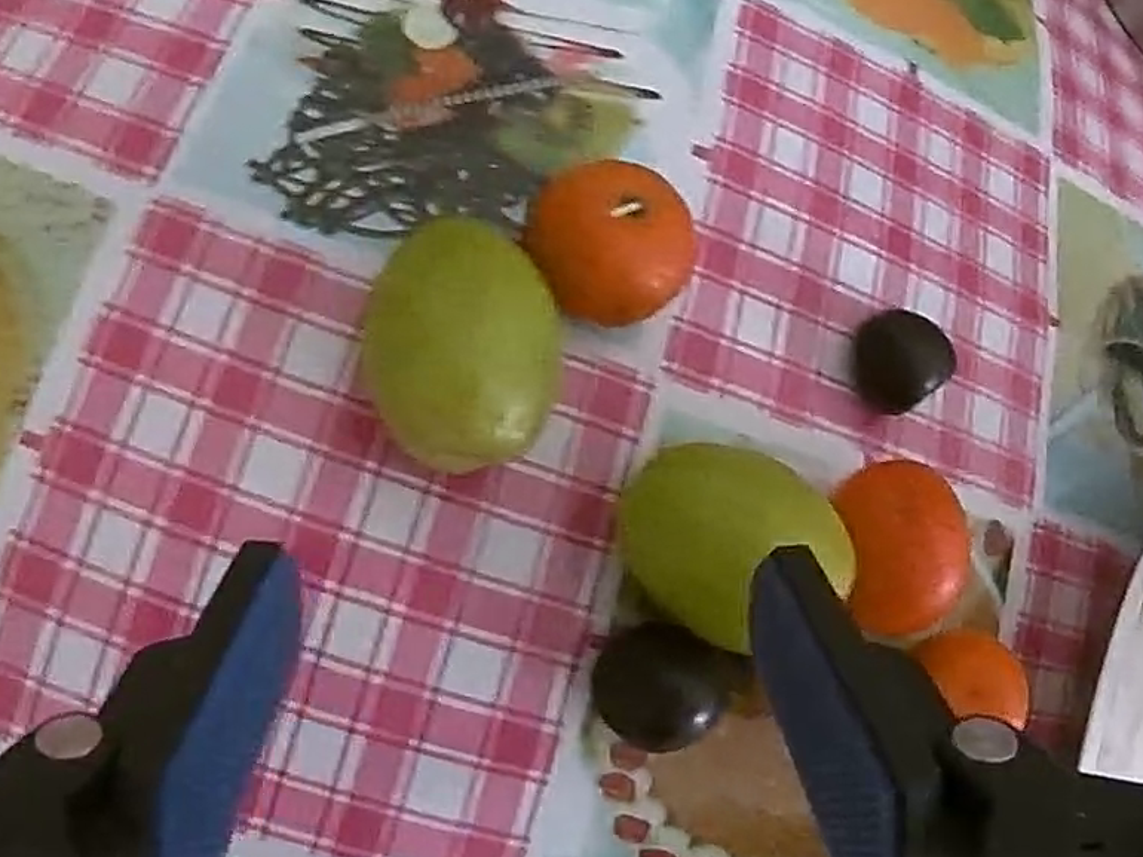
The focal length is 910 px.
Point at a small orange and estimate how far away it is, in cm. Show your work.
Position in the image: (612, 233)
Edges: (571, 166), (654, 312)
Span in pixels = √((654 − 571)² + (312 − 166)²) = 168 px
True span ≈ 3.6 cm
Depth = focal length × true span ÷ span in pixels = 910 × 3.6 ÷ 168 = 19.5 cm
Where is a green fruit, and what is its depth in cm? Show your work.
Position in the image: (702, 516)
Edges: (663, 611), (798, 475)
Span in pixels = √((798 − 663)² + (611 − 475)²) = 192 px
True span ≈ 3.8 cm
Depth = focal length × true span ÷ span in pixels = 910 × 3.8 ÷ 192 = 18.0 cm
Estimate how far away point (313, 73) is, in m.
0.21
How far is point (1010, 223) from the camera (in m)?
0.26
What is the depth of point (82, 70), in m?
0.20
